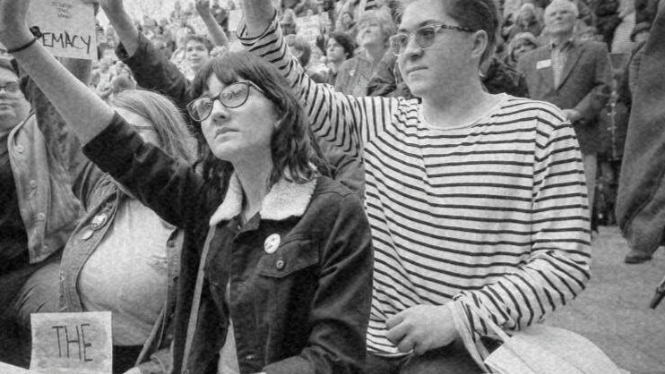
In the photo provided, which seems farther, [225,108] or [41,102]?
[41,102]

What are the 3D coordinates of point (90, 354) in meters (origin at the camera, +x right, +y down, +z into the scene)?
(-0.66, 0.46, 1.67)

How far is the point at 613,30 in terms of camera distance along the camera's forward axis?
9275 mm

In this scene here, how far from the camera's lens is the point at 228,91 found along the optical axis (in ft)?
5.24

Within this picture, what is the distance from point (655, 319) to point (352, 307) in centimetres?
320

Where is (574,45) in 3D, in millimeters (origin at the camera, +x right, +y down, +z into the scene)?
(2117, -1250, 5568)

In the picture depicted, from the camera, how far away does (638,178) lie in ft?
3.68

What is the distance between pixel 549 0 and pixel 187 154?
35.5 feet

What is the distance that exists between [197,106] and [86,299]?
803 mm

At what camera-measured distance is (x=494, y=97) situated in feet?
5.93

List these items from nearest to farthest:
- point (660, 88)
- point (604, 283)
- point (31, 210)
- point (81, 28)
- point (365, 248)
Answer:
point (660, 88)
point (365, 248)
point (81, 28)
point (31, 210)
point (604, 283)

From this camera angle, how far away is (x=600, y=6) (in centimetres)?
952

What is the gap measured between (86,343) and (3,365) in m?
0.33

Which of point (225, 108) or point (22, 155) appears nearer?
point (225, 108)

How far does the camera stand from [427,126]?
5.98 feet

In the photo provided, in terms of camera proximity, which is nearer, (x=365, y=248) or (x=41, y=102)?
(x=365, y=248)

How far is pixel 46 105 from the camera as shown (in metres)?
2.35

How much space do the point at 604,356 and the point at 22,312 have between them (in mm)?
2126

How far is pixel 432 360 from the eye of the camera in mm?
1532

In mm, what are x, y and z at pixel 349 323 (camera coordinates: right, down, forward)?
(35, 298, 1365)

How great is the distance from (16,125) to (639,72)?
251cm

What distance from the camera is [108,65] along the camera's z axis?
8.25 m

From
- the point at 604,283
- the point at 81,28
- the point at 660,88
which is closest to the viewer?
the point at 660,88
